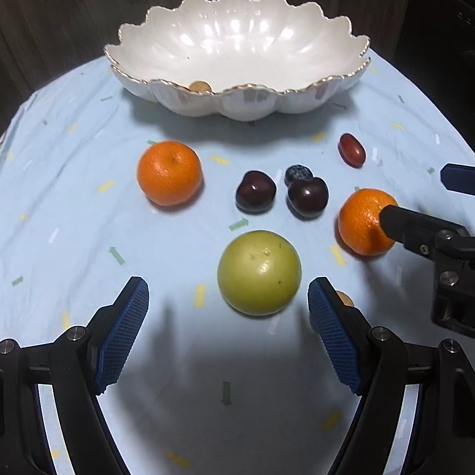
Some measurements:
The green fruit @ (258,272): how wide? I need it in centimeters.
Probably around 5 cm.

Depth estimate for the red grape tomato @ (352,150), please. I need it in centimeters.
Estimated at 20 cm.

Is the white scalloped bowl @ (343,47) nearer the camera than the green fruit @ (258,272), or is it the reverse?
The closer one is the green fruit.

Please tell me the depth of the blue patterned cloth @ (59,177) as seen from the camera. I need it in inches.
9 in from the camera.

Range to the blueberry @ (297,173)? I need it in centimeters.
It's 19 cm away.

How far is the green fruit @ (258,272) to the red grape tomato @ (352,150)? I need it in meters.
Estimated: 0.14 m.

